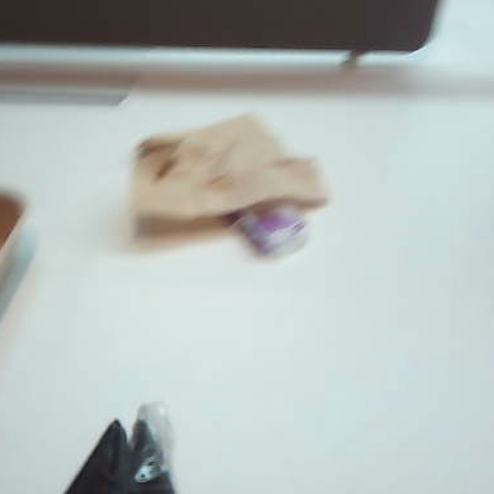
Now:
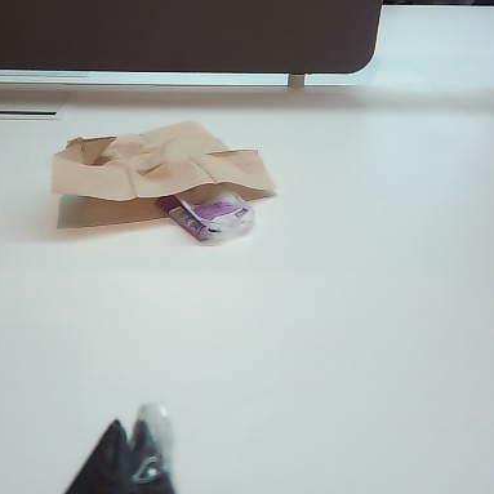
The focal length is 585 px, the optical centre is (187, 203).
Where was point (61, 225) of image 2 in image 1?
[138, 233]
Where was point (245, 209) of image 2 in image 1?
[302, 222]
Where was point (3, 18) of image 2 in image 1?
[69, 2]
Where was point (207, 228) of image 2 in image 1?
[267, 243]
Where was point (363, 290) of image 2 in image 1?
[407, 312]
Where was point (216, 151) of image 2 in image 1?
[274, 158]
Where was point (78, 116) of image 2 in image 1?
[142, 104]
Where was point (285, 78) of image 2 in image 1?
[343, 55]
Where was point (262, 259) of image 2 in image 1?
[317, 276]
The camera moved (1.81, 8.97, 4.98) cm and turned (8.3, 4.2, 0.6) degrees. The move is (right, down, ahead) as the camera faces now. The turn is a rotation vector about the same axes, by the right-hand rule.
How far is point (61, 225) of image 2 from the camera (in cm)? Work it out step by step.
In image 1: (138, 233)
Lens distortion: small
With the camera's turn undone = (138, 233) rotated by (-8.3, -4.2, -0.6) degrees = (94, 321)
Disparity in y = 321 - 225 = 96 px
Pixels from centre = 321 - 203 = 118 px
Depth = (focal length * move down - pixels from centre * move ahead) / disparity = (585 * 8.97 - 118 * 4.98) / 96 = (5247.45 - 587.64) / 96 = 4659.81 / 96 = 48.5 cm
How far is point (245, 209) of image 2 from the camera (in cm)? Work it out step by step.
In image 1: (302, 222)
Lens distortion: small
With the camera's turn undone = (302, 222) rotated by (-8.3, -4.2, -0.6) degrees = (260, 306)
Disparity in y = 306 - 209 = 97 px
Pixels from centre = 306 - 203 = 103 px
Depth = (focal length * move down - pixels from centre * move ahead) / disparity = (585 * 8.97 - 103 * 4.98) / 97 = (5247.45 - 512.94) / 97 = 4734.51 / 97 = 48.8 cm
